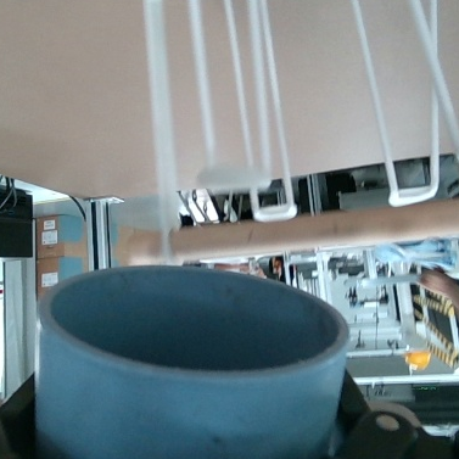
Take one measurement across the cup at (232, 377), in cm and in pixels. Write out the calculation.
Physical size ≈ 6.5 cm
Opposite edges: (35, 377), (342, 377)
Size in pixels = 342 − 35 = 307 px
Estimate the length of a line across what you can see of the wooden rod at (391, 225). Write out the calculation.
Physical size ≈ 1.3 cm
Opposite edges: (389, 207), (393, 241)
Size in pixels = √((393 − 389)² + (241 − 207)²) = 34 px
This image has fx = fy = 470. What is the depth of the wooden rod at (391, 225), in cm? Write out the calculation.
Distance = focal length × physical size ÷ size in pixels = 470 × 1.3 ÷ 34 = 18.0 cm
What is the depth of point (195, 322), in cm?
14.6
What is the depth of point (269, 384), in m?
0.085
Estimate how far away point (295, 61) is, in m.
0.426
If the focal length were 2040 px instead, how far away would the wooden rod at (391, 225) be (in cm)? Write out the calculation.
Distance = focal length × physical size ÷ size in pixels = 2040 × 1.3 ÷ 34 = 78.0 cm
